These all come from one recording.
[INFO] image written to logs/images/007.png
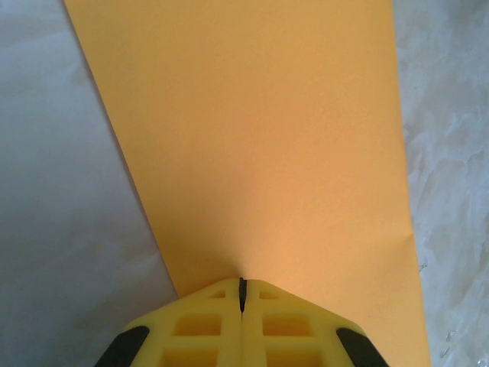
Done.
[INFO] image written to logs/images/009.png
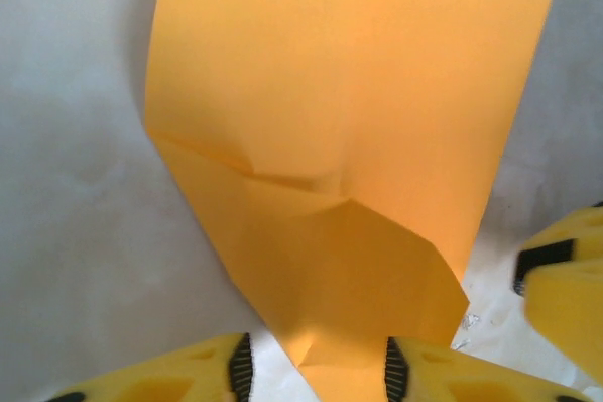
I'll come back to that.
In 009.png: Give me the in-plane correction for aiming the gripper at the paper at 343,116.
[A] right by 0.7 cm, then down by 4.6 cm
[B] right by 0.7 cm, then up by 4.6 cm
[B] right by 0.7 cm, then up by 4.6 cm
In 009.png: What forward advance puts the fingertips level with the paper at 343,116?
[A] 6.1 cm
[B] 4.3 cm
[B] 4.3 cm
